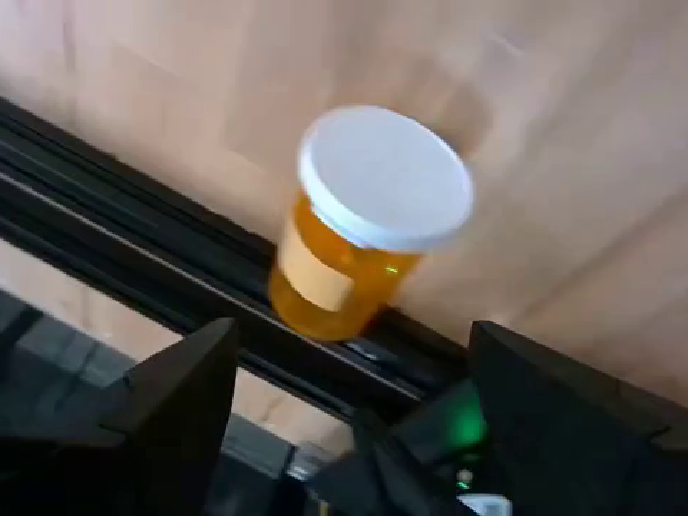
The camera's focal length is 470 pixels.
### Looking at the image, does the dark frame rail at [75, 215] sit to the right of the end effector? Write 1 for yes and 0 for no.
0

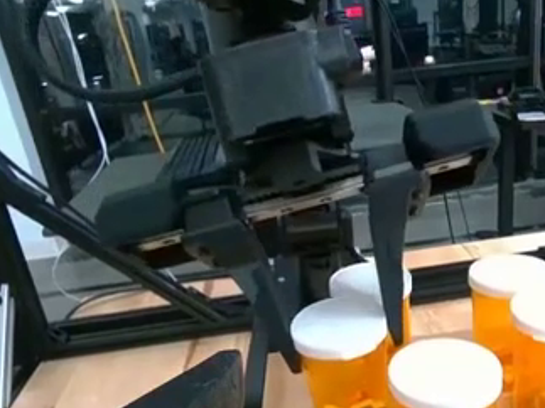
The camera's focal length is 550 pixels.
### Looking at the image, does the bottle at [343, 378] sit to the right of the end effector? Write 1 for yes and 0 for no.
0

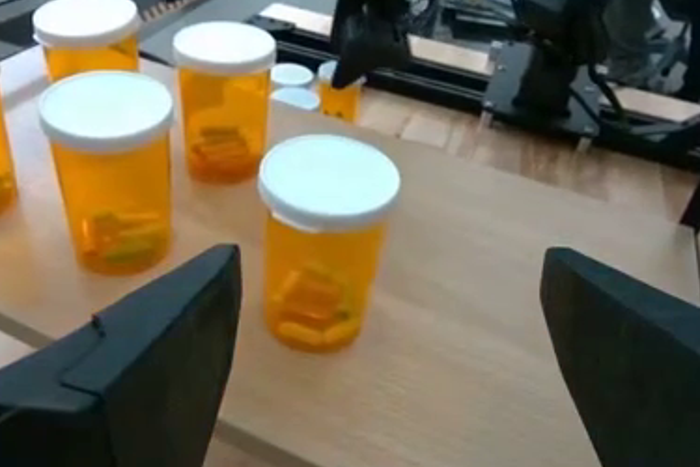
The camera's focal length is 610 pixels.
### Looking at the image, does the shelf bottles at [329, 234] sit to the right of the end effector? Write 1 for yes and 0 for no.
0

